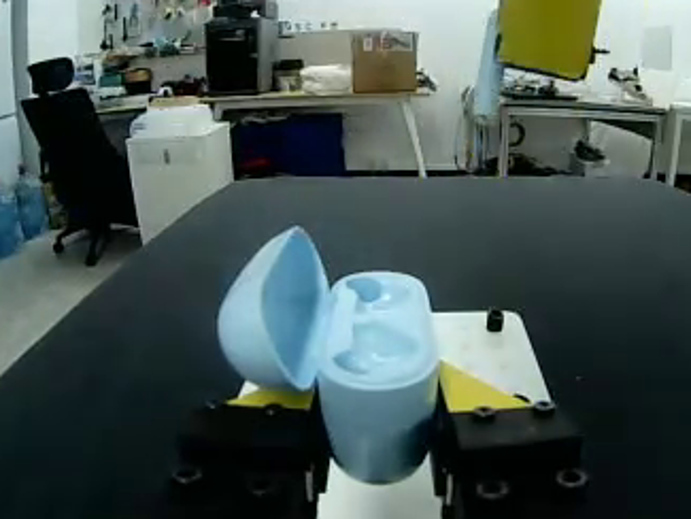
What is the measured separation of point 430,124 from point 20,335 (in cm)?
272.7

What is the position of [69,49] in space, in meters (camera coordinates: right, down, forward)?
(-2.345, -1.608, 2.899)

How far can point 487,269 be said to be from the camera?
36.2 centimetres

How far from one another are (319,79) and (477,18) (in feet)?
3.87

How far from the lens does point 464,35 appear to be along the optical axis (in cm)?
263.2

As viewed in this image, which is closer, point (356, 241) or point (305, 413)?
point (305, 413)

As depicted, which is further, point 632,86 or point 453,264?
point 632,86

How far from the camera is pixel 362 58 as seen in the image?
7.391ft

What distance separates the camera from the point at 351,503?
16.3 cm

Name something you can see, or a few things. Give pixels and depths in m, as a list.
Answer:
- open earbud case (362, 379): 0.082 m

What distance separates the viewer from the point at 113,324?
0.30 m

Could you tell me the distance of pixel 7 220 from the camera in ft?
7.19

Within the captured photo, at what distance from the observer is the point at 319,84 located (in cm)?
242.0

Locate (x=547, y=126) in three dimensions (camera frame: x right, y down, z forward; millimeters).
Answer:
(1386, -890, 2761)

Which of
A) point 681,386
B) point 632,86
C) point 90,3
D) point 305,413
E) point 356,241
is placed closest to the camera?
point 305,413

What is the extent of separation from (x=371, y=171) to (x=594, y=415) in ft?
9.68

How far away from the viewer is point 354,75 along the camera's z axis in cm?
229.7

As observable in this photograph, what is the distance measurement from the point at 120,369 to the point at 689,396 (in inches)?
13.39
